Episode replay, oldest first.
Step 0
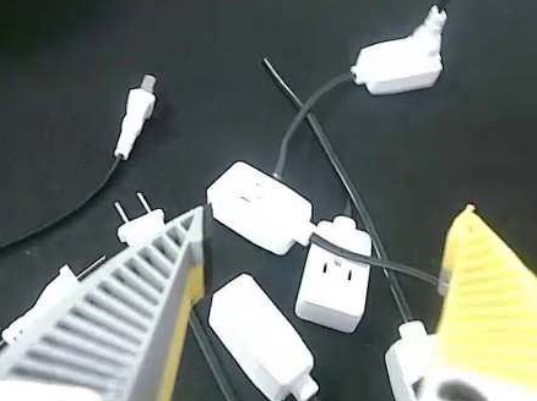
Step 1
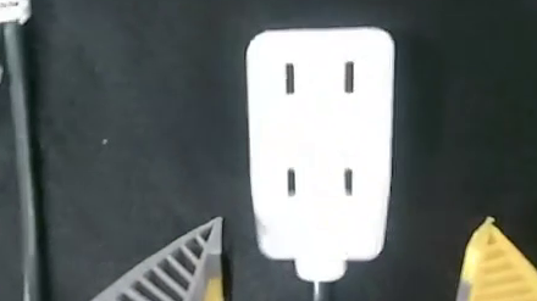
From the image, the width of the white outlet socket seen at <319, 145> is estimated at 3.0 centimetres.
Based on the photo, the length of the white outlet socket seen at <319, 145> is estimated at 5.6 centimetres.
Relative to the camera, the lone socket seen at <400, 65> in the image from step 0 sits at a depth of 35.2 centimetres.
